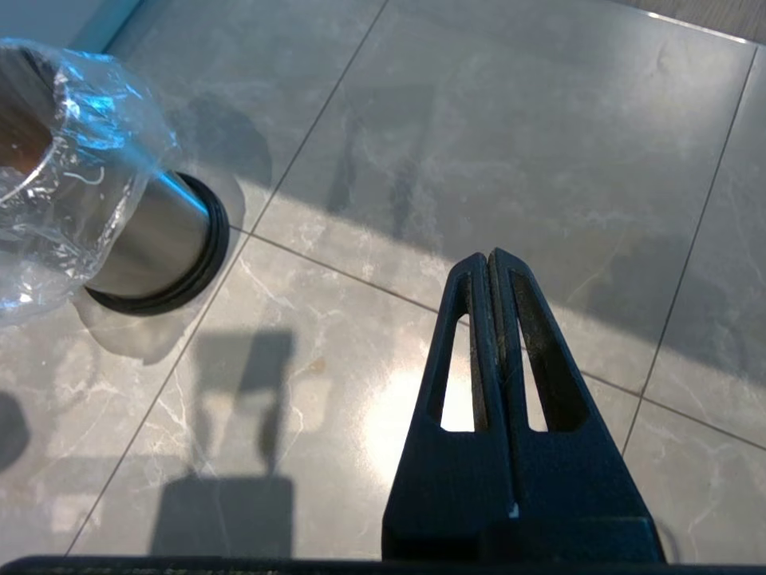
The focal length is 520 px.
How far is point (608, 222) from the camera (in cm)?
70.7
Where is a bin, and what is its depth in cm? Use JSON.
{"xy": [55, 176], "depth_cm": 46.1}
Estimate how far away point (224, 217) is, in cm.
73.8
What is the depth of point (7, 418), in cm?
68.3
